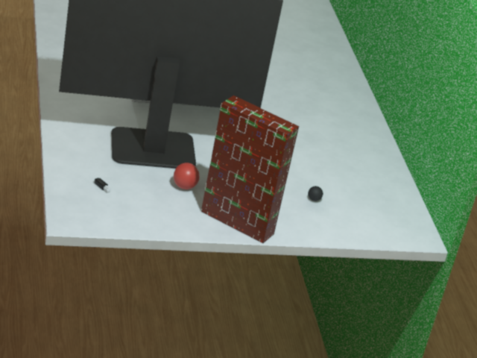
[request] For the log: distance between the box at pixel 249,168 and the ball at pixel 315,193? Use metres. A rough figure will do.
[reply] 0.3 m
[request] What distance is the monitor at pixel 167,63 from the camera at? Use metres. A rough figure will do.
[reply] 3.2 m
[request] Tell me how far into the scene the box at pixel 249,168 sits, measured from the camera. Use metres. A rough figure will do.
[reply] 3.0 m
[request] Estimate the camera's range to the ball at pixel 315,193. Use metres. A rough figure will do.
[reply] 3.2 m
